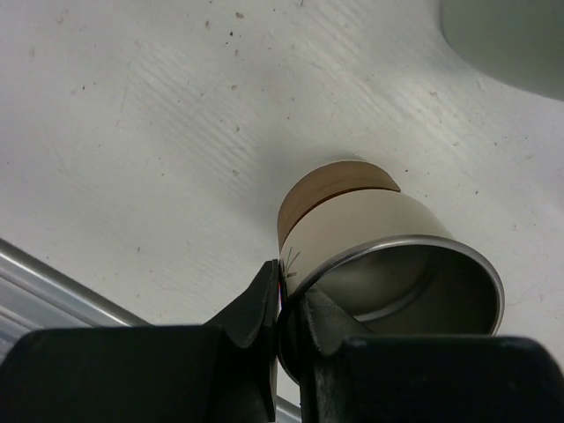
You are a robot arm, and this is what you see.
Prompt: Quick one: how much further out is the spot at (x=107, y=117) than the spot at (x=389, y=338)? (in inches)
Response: 5.6

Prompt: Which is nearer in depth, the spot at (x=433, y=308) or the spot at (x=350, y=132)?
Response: spot at (x=433, y=308)

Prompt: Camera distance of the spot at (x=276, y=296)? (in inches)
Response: 4.3

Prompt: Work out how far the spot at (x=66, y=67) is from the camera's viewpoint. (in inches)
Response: 6.5

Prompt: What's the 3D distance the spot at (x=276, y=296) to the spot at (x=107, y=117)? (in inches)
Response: 5.3

